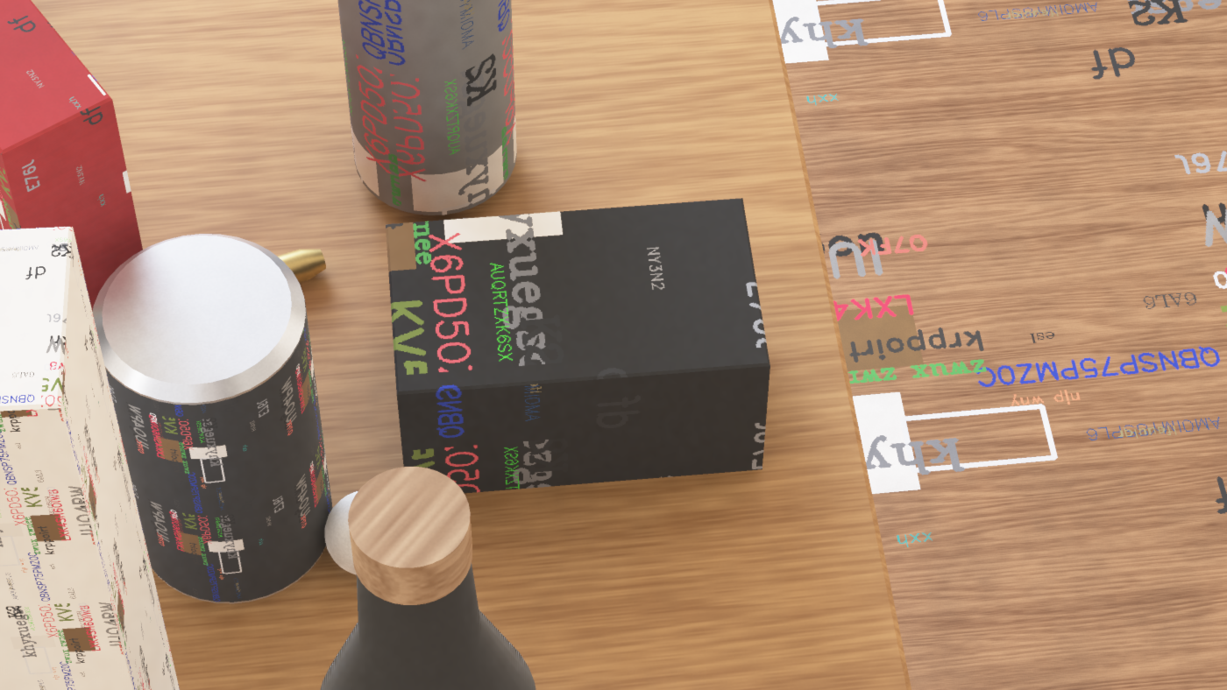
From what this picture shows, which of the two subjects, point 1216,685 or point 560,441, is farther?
point 1216,685

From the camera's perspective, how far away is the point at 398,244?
97.7 cm

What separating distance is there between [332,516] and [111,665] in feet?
0.743

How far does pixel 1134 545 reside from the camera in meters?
1.876

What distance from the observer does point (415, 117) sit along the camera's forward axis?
101.5 cm

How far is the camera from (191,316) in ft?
2.894

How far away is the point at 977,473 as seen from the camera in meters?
1.909

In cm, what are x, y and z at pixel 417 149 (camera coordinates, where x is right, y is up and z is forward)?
(-7.0, 7.0, 102.8)

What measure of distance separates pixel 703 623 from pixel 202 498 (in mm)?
173

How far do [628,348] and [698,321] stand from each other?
0.084 feet

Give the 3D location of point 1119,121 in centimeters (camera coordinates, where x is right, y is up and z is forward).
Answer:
(36.9, 16.3, 209.7)

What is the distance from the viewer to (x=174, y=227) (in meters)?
1.061

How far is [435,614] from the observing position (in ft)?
2.357

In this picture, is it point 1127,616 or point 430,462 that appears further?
point 1127,616

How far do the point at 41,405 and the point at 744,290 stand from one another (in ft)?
1.200

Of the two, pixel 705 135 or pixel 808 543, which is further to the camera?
pixel 705 135

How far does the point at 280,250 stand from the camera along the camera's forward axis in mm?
1055
